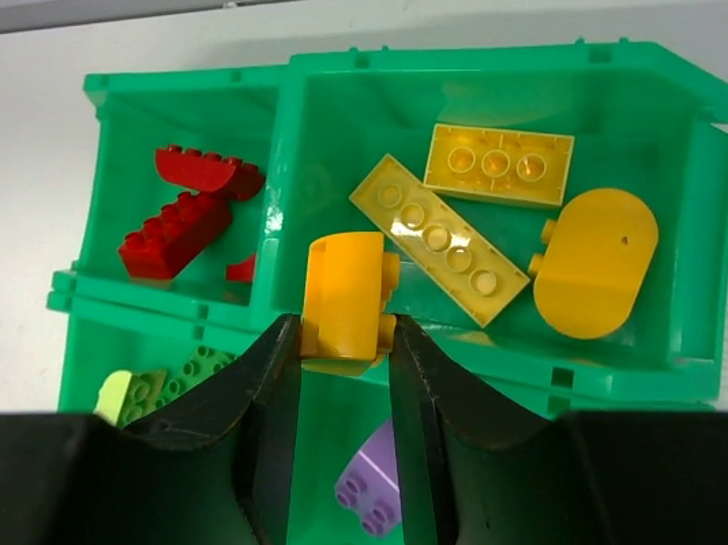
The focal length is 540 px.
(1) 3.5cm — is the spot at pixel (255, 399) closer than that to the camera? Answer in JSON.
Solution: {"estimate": false}
